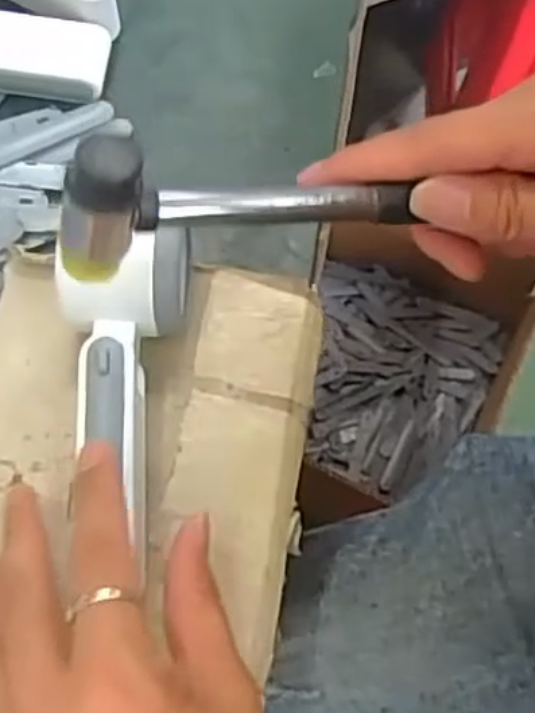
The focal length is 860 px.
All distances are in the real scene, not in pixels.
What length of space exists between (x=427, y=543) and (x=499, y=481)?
51 mm

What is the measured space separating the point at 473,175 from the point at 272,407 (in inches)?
5.53

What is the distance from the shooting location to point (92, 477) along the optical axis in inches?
12.01

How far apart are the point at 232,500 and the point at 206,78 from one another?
0.227m

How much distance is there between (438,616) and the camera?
0.449m

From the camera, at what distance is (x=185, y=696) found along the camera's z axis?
27.1cm

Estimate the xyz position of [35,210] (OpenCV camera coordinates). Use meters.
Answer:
(-0.116, -0.073, 0.417)

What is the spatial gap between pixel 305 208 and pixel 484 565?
237 millimetres

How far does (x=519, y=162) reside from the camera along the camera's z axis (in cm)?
28.9

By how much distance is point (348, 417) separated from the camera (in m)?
1.081

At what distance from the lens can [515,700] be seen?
1.458 feet

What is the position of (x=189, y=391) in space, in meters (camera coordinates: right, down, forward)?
(-0.036, 0.014, 0.389)

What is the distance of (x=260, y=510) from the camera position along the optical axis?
371mm

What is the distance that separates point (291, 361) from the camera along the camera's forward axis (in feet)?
1.300

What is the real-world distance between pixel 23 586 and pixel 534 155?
21.9 centimetres

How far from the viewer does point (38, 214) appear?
1.367 feet

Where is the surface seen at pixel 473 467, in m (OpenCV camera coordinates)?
(0.106, 0.055, 0.477)
